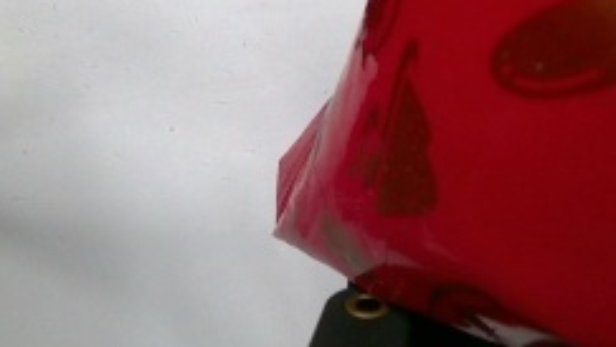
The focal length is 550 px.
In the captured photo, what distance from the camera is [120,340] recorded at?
0.624ft

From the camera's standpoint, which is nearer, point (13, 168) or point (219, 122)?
point (13, 168)

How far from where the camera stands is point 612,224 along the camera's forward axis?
0.046 meters

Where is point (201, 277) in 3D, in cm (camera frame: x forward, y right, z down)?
(21.2, -3.9, 3.9)

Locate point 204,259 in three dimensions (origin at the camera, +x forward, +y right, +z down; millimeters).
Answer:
(219, -39, 33)

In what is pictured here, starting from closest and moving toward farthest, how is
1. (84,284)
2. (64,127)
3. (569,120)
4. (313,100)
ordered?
(569,120), (84,284), (64,127), (313,100)

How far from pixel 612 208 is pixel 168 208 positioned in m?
0.209

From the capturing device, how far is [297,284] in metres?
0.212

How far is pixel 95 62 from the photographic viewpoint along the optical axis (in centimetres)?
31.0

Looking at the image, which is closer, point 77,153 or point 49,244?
point 49,244

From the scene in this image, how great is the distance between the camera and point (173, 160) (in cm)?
25.9

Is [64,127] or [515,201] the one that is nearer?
[515,201]

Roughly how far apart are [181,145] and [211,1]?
0.491 ft

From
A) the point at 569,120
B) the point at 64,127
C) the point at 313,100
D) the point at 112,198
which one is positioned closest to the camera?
the point at 569,120

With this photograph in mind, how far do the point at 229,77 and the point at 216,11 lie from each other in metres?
0.077

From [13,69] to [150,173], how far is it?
4.16 inches

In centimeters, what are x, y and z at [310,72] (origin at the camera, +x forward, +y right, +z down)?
(32.6, 0.2, -6.0)

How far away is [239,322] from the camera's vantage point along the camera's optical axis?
0.197m

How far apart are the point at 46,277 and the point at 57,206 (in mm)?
36

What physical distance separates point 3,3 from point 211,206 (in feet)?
0.677

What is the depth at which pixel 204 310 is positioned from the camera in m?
0.201

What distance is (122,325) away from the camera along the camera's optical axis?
0.195 m

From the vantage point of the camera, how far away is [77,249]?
218 millimetres
